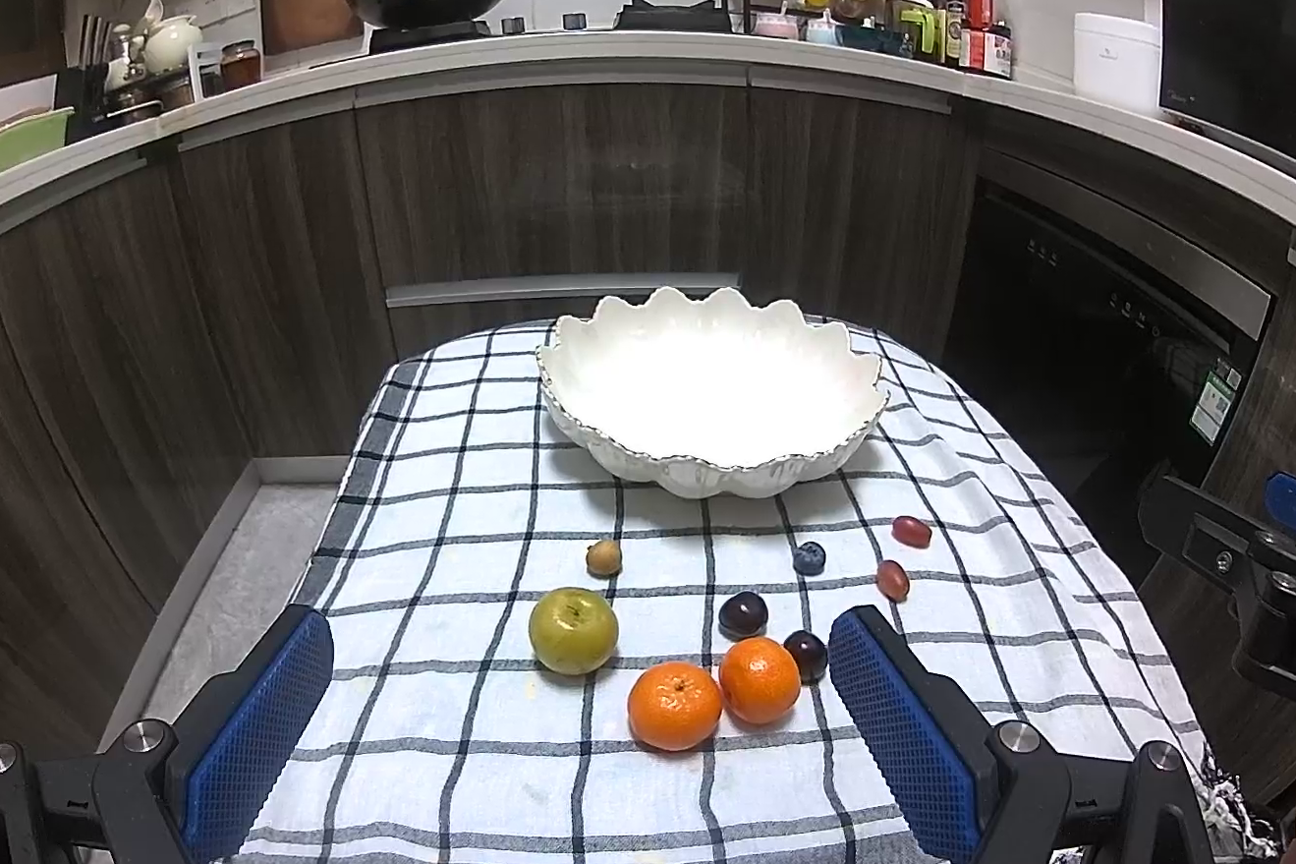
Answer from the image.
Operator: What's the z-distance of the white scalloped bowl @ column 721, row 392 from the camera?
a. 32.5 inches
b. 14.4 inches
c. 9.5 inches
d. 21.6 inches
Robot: d
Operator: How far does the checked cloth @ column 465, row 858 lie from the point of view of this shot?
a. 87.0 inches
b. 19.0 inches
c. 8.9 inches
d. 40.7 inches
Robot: c
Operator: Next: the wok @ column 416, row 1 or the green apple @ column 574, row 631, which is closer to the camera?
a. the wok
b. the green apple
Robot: b
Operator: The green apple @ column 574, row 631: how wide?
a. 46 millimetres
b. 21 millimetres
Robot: a
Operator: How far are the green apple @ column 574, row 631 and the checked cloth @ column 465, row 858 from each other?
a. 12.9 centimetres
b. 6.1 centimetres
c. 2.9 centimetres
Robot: a
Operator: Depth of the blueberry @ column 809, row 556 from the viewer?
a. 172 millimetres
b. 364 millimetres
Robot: b
